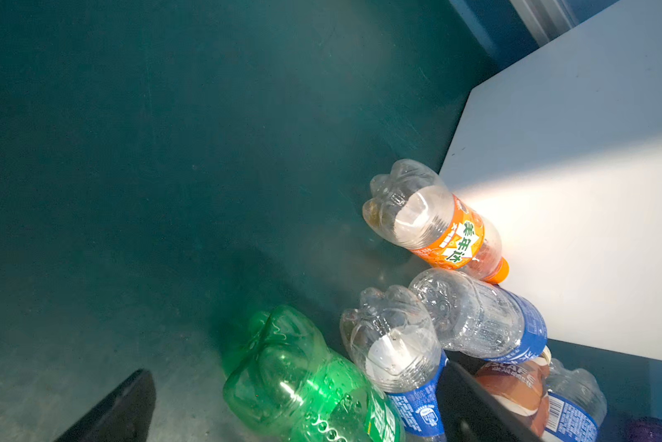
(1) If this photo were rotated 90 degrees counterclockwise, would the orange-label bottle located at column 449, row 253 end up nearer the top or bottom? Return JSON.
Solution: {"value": "top"}
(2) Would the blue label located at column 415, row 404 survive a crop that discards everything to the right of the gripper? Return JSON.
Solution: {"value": "no"}
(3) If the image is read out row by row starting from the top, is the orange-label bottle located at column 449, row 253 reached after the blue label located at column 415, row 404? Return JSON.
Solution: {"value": "no"}
